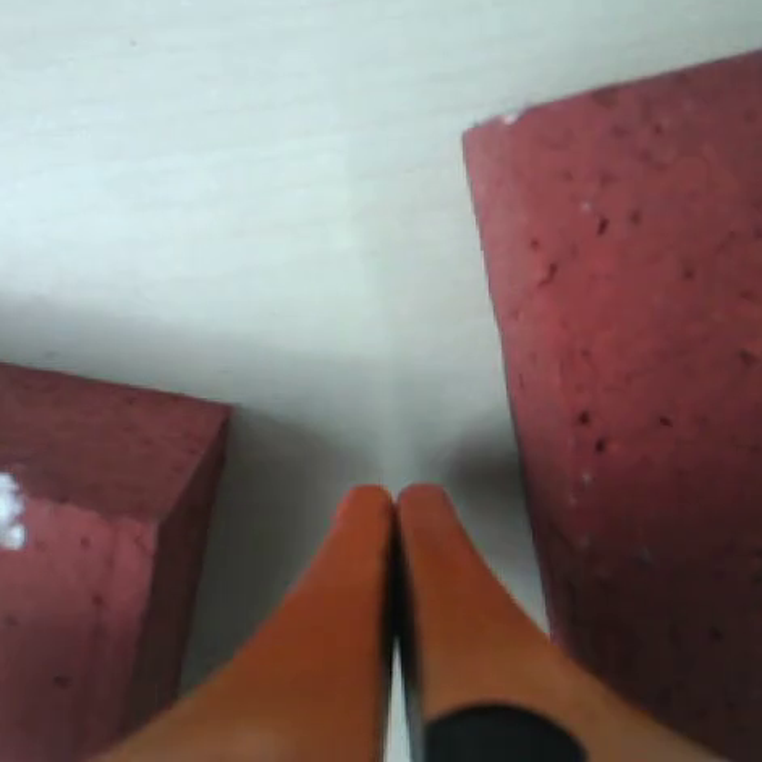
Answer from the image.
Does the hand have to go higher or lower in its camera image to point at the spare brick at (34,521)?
up
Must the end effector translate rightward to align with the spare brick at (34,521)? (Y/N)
N
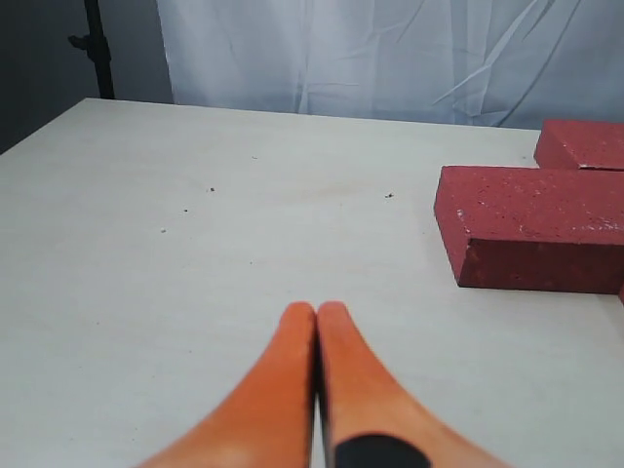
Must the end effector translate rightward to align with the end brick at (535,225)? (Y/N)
Y
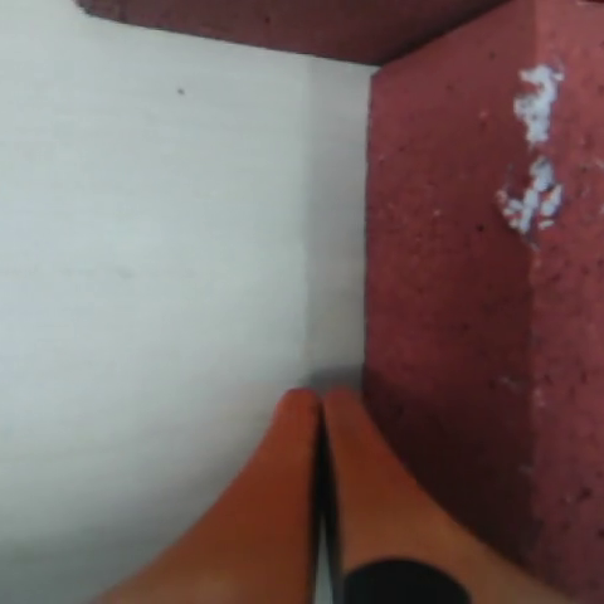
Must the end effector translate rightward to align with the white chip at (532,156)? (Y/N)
Y
